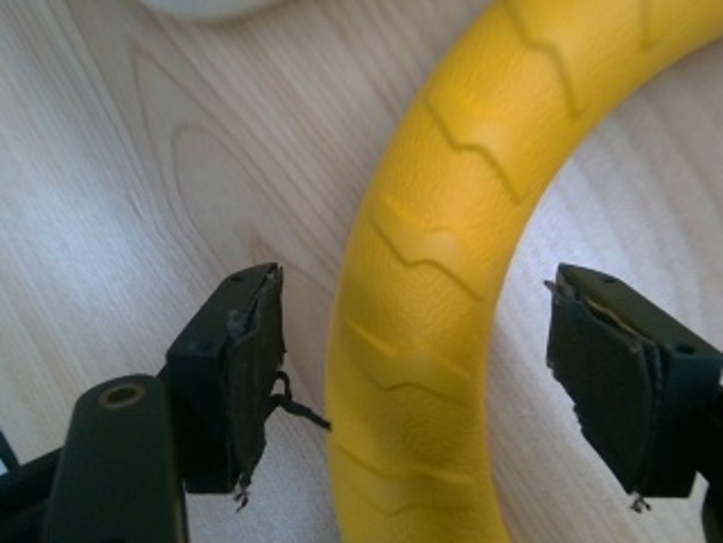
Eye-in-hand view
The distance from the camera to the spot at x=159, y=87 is 6.0 inches.
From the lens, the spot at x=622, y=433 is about 2.9 inches away.
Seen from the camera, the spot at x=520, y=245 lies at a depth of 5.7 inches.
